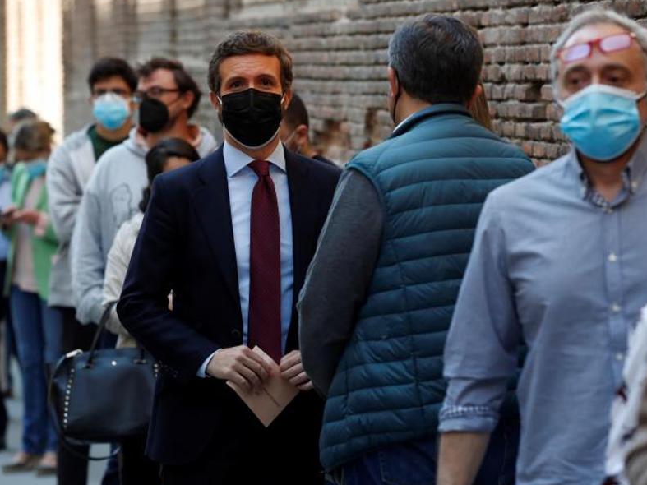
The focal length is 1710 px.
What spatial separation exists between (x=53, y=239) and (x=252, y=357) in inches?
199

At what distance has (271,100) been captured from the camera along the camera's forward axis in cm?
500

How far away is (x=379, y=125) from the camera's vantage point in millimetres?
9776

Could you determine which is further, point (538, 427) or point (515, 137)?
point (515, 137)

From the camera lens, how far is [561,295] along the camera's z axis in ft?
11.0

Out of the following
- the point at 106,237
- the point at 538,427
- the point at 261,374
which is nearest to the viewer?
the point at 538,427

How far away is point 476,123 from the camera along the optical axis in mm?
4132

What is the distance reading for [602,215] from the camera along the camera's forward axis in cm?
337

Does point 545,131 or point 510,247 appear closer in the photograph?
point 510,247

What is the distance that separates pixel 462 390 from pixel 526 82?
3.93 m

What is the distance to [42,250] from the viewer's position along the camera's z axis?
9.57 m

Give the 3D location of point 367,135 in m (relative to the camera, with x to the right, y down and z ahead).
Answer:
(0.26, -0.62, 9.97)

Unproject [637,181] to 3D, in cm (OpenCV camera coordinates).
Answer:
(62, -12, 337)

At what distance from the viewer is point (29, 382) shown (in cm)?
990

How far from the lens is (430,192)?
3.99 m

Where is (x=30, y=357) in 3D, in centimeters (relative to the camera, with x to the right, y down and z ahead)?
(-169, 66, 987)

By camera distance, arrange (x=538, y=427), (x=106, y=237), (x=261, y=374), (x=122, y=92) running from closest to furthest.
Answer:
(x=538, y=427) < (x=261, y=374) < (x=106, y=237) < (x=122, y=92)

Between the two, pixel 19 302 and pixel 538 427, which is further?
pixel 19 302

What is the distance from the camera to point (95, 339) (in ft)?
20.0

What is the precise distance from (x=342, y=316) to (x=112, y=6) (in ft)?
47.3

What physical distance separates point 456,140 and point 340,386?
2.11 feet

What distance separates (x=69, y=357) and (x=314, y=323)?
95.8 inches

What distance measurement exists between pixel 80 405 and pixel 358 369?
229 cm
